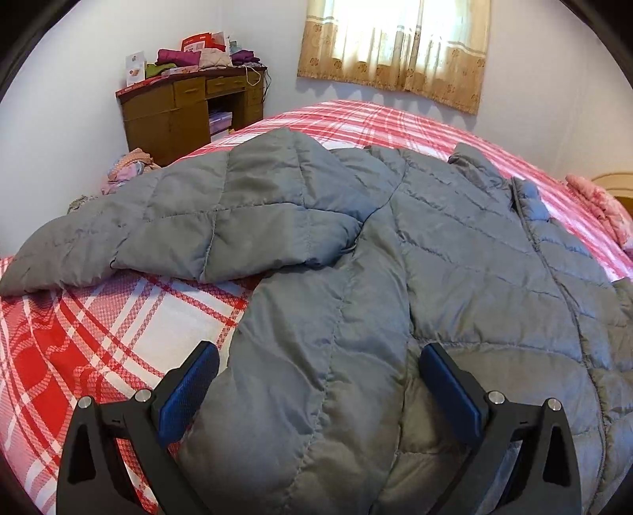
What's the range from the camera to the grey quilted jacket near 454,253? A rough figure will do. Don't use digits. Sixteen centimetres.
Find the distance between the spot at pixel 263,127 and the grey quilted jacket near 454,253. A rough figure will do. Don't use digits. Forty centimetres.
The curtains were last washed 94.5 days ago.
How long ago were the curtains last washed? 94.5 days ago.
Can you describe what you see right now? I see a grey quilted jacket spread on a bed with a red and white checked cover, my two gripper fingers in front of it, and a cluttered wooden desk and a curtained window in the background.
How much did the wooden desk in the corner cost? I can't tell the desk's price from a photo.
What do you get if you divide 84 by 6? Dividing 84 by 6 gives 14.
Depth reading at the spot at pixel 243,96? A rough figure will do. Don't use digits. One hundred fifty-two centimetres.
